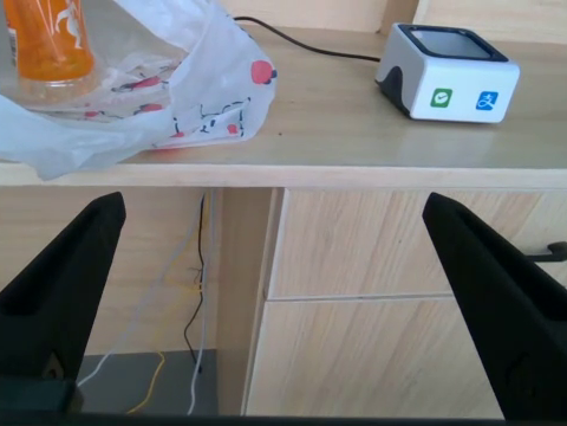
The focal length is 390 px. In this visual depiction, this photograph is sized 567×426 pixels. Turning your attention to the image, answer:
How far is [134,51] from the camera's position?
1.306 ft

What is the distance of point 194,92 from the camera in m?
0.276

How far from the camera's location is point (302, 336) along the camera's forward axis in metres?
0.434

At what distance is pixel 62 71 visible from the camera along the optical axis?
32.0 cm

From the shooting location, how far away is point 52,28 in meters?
0.301

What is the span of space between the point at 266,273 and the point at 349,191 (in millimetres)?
115

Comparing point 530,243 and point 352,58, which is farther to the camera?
point 352,58

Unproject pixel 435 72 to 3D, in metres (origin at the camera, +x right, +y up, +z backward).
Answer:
(0.134, 0.125, -0.358)

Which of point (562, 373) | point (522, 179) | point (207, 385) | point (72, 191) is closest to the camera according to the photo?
point (562, 373)

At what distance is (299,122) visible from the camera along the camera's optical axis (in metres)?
0.336

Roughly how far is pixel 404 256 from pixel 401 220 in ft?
0.168

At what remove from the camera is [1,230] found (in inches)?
30.15

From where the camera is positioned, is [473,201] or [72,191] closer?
[473,201]

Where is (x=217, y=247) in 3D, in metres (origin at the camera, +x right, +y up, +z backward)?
(-0.152, -0.080, -0.862)

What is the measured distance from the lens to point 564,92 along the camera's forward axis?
0.477m

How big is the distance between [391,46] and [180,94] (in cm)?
25.2

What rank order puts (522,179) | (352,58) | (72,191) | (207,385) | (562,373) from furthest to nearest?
1. (207,385)
2. (72,191)
3. (352,58)
4. (522,179)
5. (562,373)

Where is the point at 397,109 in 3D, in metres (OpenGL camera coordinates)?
(0.110, 0.101, -0.390)

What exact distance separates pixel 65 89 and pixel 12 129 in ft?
0.532

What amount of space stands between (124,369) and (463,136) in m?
1.023

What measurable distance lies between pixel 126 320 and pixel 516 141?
95.2 cm

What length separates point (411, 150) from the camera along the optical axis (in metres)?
0.327

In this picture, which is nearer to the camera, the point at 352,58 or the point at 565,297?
the point at 565,297
